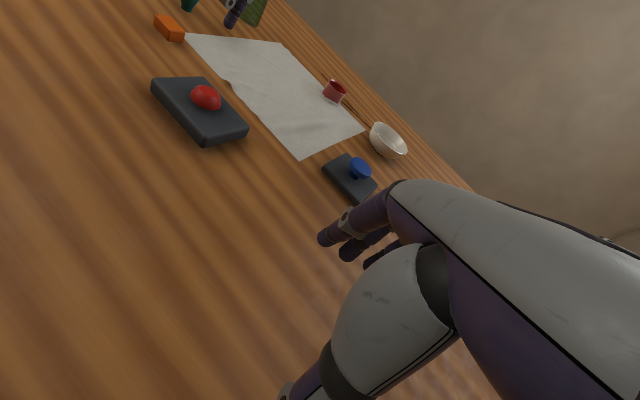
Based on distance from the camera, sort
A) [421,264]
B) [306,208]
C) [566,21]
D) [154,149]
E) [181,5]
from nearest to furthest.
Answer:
1. [421,264]
2. [154,149]
3. [306,208]
4. [181,5]
5. [566,21]

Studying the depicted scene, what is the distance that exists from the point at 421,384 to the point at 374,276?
0.467m

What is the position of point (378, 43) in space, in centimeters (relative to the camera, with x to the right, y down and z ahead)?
(67.9, -181.6, 308.7)

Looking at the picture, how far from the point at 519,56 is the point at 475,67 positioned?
1.180 feet

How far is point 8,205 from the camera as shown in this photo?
281mm

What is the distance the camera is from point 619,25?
7.022 ft

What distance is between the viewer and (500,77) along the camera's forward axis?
2.642 metres

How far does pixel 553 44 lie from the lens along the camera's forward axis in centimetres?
236.9

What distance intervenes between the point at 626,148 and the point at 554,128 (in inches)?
22.08

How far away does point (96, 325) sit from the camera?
26.4 cm

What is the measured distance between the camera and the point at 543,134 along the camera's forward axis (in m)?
2.640

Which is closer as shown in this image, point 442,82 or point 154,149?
point 154,149

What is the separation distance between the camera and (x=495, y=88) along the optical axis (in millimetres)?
2695

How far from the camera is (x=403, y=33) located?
292.2 centimetres

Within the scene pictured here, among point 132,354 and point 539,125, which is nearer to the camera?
point 132,354

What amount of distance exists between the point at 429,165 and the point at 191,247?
0.934 meters

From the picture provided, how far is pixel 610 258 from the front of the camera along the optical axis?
5.2 centimetres

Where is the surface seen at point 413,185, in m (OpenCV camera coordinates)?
(0.040, -0.006, 0.114)

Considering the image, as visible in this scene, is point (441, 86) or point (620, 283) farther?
point (441, 86)

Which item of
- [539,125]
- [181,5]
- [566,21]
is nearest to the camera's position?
[181,5]

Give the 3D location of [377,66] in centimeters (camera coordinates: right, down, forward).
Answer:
(68.9, -159.9, 318.7)

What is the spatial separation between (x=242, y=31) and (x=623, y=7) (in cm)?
308.6

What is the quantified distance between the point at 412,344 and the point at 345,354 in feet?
0.078
